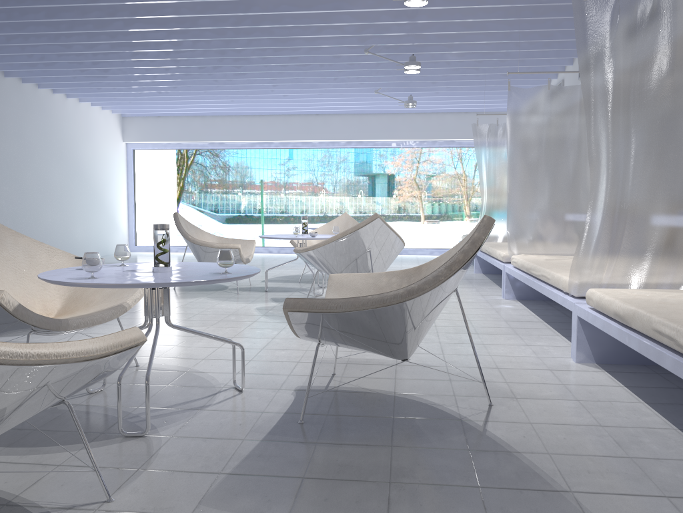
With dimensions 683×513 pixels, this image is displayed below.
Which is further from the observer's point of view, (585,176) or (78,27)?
(78,27)

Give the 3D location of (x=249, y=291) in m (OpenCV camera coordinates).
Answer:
(-0.88, 0.34, 5.67)

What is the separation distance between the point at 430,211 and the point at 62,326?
10.1m

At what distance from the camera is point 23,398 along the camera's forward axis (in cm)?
128

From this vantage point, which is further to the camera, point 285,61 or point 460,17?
point 285,61

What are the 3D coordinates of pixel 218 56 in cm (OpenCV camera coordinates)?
(-136, -220, 653)

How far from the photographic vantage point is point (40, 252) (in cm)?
299

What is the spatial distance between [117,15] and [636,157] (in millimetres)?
4407

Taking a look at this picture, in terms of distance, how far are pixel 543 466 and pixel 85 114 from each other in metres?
9.44

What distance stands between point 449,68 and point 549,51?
125cm

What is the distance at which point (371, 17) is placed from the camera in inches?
209

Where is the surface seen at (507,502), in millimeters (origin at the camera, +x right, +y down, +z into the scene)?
(441, 654, 1574)

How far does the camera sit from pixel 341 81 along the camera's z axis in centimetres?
778

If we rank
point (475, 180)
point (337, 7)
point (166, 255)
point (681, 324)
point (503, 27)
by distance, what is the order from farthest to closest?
point (475, 180) → point (503, 27) → point (337, 7) → point (166, 255) → point (681, 324)

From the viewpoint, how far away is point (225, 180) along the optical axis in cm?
1240

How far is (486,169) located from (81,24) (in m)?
4.72

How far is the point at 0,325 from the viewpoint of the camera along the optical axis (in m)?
2.40

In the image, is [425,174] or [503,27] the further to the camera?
[425,174]

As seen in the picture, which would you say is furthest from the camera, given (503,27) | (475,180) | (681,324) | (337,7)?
(475,180)

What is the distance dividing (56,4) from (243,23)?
1.55m

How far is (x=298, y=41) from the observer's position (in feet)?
19.9

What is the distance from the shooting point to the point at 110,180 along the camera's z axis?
1029cm

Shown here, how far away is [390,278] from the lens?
9.13ft
